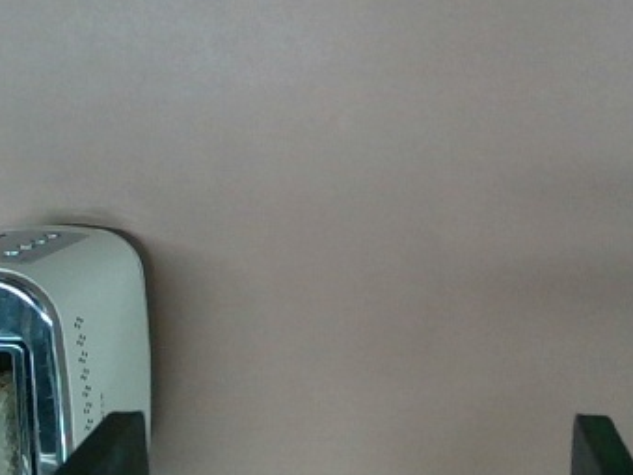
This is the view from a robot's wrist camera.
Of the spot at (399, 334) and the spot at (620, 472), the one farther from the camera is the spot at (399, 334).
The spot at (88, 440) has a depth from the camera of 14 cm.
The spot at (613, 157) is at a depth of 62 cm.
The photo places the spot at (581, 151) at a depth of 62 cm.
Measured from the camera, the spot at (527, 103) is 62 cm away.
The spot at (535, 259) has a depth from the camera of 64 cm.
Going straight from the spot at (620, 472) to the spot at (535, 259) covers 54 cm.
